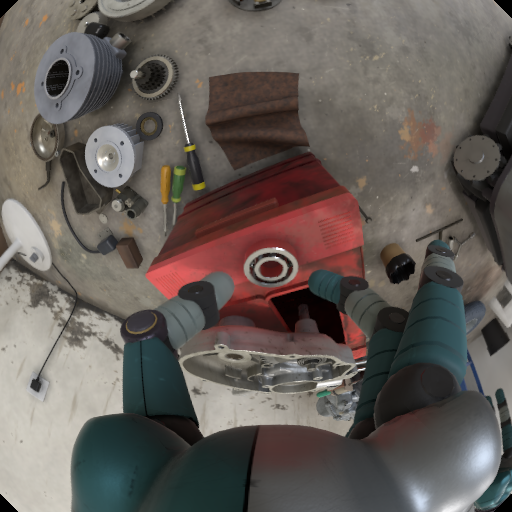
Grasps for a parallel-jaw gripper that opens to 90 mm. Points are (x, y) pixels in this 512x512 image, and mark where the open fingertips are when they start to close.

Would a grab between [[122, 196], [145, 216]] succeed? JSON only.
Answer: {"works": false, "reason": "finger_hits_object"}

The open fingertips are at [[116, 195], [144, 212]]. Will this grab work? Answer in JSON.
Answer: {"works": true}

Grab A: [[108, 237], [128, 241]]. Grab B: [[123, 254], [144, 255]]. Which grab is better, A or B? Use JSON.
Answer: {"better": "B", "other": "finger_hits_object"}

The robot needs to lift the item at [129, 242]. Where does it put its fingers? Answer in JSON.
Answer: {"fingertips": [[118, 240], [139, 244]]}

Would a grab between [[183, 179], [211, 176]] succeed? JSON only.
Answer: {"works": false, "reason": "off_balance"}

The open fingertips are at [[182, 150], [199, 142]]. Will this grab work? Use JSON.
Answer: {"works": true}

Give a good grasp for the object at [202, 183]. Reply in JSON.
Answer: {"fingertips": [[177, 153], [206, 148]]}

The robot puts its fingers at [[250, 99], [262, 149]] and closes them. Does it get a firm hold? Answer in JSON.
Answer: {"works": true}

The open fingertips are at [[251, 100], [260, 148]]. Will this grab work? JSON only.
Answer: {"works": true}

